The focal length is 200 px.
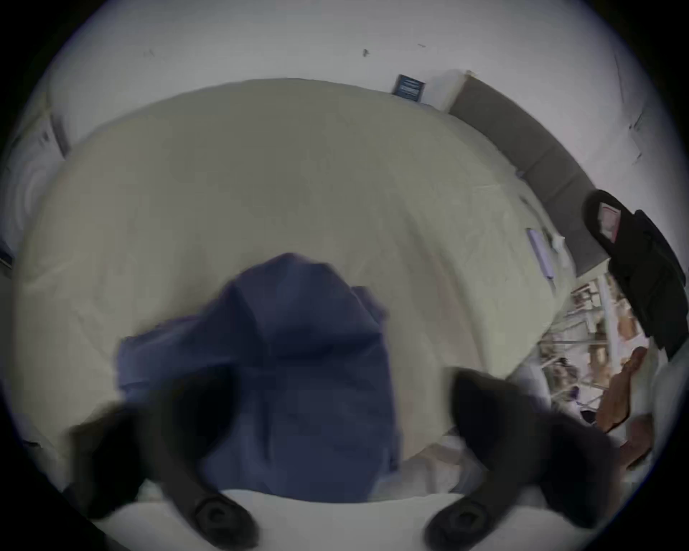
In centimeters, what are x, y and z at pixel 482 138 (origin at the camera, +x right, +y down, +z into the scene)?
(64.8, -65.1, 66.4)

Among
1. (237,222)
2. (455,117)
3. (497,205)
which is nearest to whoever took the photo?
(237,222)

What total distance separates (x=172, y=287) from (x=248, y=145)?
0.830 ft

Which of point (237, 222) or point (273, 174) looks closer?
point (237, 222)

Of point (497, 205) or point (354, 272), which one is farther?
point (497, 205)

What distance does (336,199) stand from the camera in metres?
0.26

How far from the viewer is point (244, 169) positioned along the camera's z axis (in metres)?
0.24

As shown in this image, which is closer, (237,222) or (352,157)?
(237,222)

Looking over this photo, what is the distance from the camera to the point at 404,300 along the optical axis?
0.728 ft

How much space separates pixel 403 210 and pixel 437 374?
227mm

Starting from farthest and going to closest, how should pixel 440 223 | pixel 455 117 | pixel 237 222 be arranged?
pixel 455 117
pixel 440 223
pixel 237 222

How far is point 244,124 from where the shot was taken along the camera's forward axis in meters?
0.30

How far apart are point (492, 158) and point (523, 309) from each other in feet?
2.12

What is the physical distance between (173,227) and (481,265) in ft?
1.46

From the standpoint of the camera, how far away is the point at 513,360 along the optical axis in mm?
238

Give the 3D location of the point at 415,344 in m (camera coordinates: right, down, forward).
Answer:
(0.076, 0.073, 0.203)

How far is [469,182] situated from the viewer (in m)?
0.41

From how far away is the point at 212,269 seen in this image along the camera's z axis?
17.6 centimetres

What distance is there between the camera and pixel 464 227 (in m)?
0.32

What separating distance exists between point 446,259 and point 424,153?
0.30 m

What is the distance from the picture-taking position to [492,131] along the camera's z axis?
63.8 centimetres

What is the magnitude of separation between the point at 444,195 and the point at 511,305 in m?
0.24

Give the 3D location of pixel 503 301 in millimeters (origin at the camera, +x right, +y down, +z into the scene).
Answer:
(271, 42, 278)
